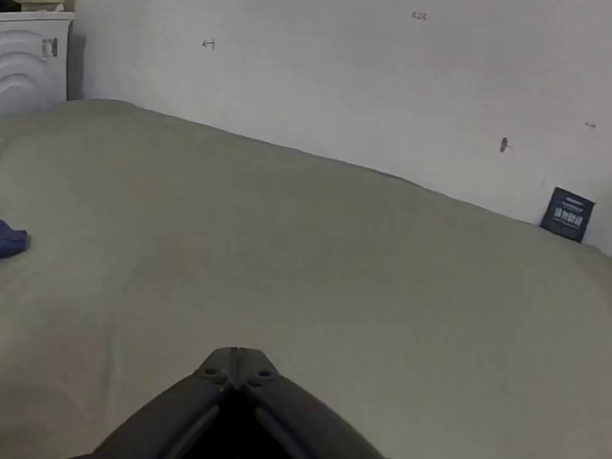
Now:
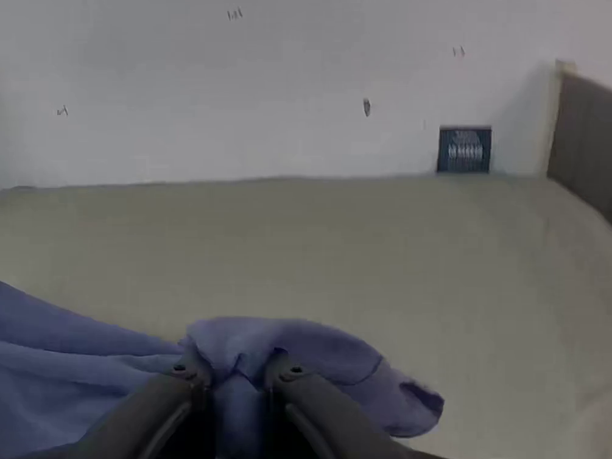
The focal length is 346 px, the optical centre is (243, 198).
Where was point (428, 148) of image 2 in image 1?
[540, 202]
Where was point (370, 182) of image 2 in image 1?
[488, 214]
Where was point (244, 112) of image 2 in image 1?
[394, 108]
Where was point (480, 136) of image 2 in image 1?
[584, 208]
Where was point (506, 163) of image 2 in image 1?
[597, 239]
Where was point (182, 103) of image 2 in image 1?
[339, 79]
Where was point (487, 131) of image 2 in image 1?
[590, 205]
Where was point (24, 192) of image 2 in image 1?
[131, 109]
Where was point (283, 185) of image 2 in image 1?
[410, 189]
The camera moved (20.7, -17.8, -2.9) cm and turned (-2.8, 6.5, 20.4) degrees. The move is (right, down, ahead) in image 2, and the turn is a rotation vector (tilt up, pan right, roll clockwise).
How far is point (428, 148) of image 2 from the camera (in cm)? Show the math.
Same point in image 1: (540, 202)
Lens distortion: too large to triangulate
Depth ≈ 92.9 cm
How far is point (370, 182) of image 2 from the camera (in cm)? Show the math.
Same point in image 1: (488, 214)
Lens distortion: too large to triangulate
Depth ≈ 91.2 cm
